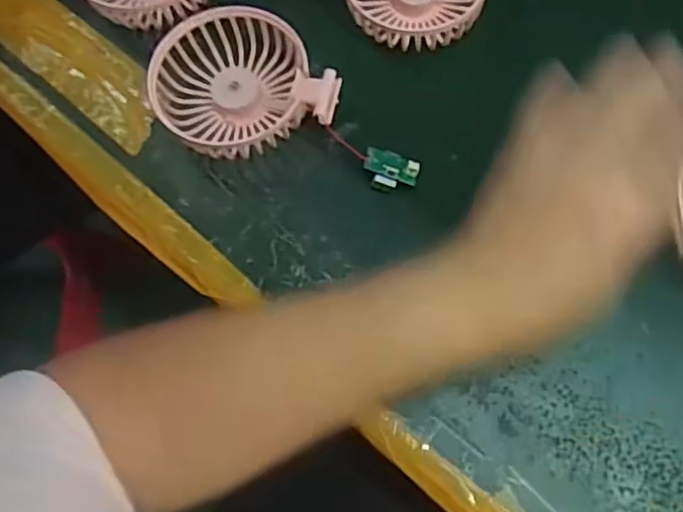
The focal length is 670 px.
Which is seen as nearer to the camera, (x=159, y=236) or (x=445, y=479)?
(x=445, y=479)

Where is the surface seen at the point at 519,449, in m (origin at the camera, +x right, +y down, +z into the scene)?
(0.092, 0.098, 0.341)

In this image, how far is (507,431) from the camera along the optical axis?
0.345 meters

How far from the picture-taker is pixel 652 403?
0.339 metres

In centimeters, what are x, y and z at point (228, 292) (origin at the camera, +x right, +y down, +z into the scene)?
(-6.1, 2.0, 38.4)

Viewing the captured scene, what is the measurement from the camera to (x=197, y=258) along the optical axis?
388 millimetres

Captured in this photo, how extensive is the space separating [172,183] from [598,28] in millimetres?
283

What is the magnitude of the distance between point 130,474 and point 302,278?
127 mm

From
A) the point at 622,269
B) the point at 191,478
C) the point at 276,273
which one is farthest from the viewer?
the point at 276,273

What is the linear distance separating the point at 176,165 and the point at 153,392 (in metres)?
0.135

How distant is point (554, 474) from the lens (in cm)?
33.5

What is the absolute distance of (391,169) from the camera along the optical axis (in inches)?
14.79

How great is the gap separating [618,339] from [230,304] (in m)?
0.211

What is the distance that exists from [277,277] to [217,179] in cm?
7.0

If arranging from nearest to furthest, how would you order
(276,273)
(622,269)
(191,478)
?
(622,269) < (191,478) < (276,273)

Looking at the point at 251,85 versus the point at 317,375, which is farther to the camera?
the point at 251,85

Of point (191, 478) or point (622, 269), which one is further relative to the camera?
point (191, 478)

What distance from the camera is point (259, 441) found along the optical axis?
345 mm

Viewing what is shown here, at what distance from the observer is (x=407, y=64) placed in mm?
415

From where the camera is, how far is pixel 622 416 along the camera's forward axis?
1.112 ft

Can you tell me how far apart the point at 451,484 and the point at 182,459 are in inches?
5.22

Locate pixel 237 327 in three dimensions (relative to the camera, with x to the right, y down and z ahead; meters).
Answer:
(-0.054, 0.038, 0.371)

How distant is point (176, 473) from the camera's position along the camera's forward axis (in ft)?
1.110
